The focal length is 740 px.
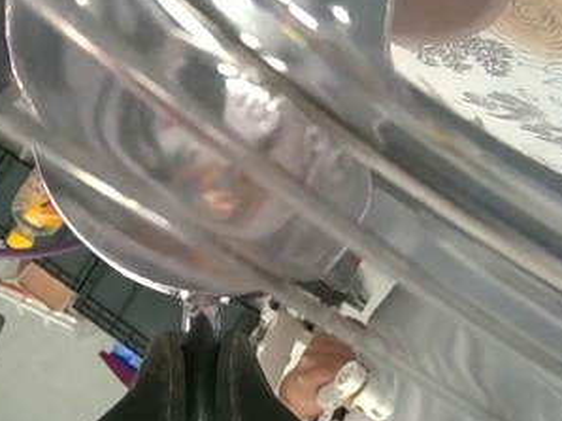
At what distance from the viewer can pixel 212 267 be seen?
0.127m

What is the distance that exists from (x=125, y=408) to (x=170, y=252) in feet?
0.111

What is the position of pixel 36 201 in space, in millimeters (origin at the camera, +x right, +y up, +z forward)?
(-300, 12, 890)

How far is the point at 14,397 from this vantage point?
2.800 meters

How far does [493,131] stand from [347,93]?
172mm

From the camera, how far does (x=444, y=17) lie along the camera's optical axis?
0.132 m

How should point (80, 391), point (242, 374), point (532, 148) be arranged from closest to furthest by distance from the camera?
point (242, 374), point (532, 148), point (80, 391)

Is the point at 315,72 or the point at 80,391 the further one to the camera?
the point at 80,391

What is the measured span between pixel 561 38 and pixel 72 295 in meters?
2.606

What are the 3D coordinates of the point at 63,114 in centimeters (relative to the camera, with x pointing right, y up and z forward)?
(-3.7, 1.6, 12.3)

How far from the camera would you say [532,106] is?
25.2 centimetres

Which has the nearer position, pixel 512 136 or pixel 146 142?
pixel 146 142

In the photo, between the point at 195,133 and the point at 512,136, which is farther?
the point at 512,136

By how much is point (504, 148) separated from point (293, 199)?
0.623ft

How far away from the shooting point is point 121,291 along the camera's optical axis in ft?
8.539

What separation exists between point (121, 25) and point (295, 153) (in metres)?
0.036

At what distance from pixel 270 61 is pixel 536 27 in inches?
4.32

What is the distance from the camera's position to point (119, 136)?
126 millimetres

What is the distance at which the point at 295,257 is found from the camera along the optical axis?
130 mm

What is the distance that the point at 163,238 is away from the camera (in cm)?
12.6

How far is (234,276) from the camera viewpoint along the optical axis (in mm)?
128

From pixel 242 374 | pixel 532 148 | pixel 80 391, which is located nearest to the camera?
pixel 242 374

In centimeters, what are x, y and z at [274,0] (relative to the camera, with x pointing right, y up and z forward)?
(-0.1, 3.4, 12.3)
